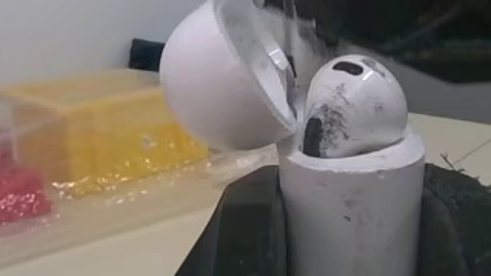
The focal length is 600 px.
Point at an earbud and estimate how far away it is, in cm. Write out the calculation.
Pixel: (356, 100)
Edge pixels: (307, 106), (407, 106)
Size in pixels = 407 - 307 = 100 px
True size ≈ 1.3 cm
Depth = focal length × true size / size in pixels = 600 × 1.3 / 100 = 7.8 cm
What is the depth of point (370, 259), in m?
0.077
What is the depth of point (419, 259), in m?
0.083
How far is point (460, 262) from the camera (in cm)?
6.7
